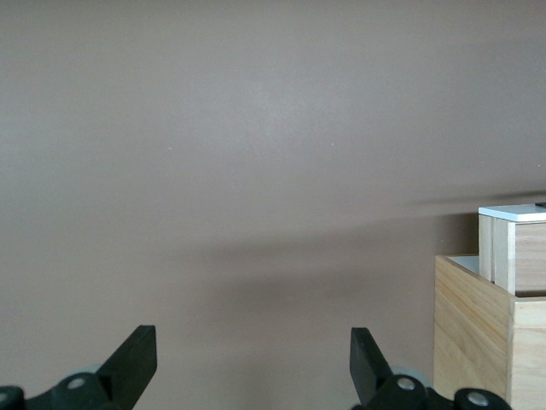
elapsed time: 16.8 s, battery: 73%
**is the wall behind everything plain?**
yes, the wall is plain, with just some soft shadows on it.

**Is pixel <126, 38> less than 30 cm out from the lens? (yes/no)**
no

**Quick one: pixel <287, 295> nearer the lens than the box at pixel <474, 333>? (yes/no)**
no

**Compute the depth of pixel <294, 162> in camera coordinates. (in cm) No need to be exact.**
56 cm

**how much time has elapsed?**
16.8 s have elapsed.

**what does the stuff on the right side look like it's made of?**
it looks like it's made of light-colored wood.

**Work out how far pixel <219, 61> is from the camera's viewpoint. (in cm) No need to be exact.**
54 cm

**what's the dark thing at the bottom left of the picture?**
it looks like one of the gripper's black fingers.

